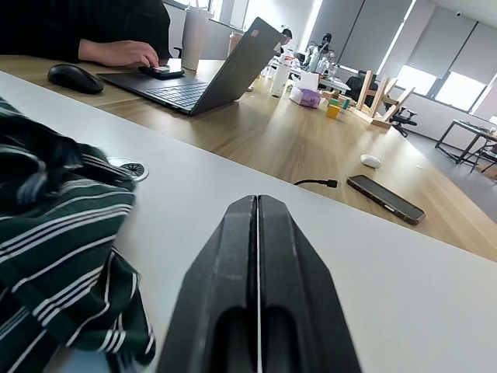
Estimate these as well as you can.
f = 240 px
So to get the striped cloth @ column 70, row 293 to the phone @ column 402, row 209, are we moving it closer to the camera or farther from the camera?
Farther.
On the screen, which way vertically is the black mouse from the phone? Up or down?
Up.
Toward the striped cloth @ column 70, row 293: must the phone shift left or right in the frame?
Left.
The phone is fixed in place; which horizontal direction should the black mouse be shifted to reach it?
Right.
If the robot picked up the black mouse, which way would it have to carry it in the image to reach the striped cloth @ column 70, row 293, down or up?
Down.
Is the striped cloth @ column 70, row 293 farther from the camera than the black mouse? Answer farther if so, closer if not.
Closer.
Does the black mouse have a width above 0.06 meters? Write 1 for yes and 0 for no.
0
